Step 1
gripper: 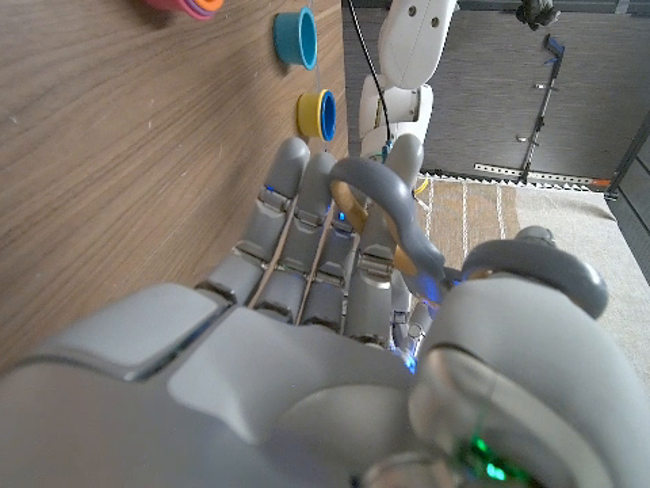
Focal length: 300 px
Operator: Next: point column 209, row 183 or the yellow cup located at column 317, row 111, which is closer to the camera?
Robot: Point column 209, row 183.
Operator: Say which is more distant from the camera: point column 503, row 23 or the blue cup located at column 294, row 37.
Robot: Point column 503, row 23.
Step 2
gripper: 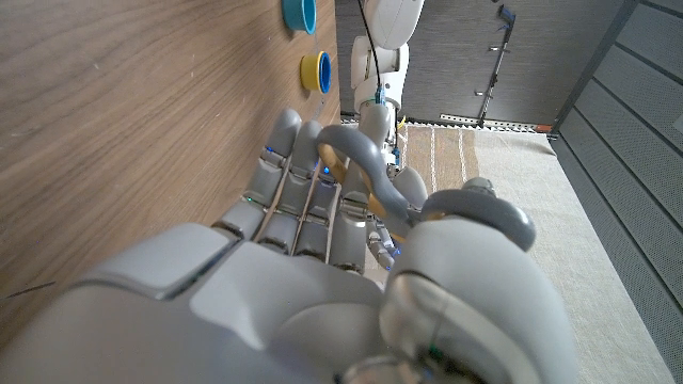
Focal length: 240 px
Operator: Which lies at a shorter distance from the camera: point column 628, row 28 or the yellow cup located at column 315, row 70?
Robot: The yellow cup located at column 315, row 70.
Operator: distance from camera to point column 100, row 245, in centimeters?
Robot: 19.9 cm.
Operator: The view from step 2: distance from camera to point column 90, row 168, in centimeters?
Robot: 18.6 cm.
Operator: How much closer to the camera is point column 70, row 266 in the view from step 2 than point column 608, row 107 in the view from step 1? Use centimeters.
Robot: 137.9 cm.
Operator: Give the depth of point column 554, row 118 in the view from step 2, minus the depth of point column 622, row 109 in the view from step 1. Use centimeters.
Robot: 34.7 cm.
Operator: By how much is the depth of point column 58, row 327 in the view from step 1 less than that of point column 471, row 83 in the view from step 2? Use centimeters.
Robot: 164.8 cm.
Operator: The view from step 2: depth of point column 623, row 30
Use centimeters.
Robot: 147.1 cm.
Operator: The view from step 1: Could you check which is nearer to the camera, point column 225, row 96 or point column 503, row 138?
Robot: Point column 225, row 96.
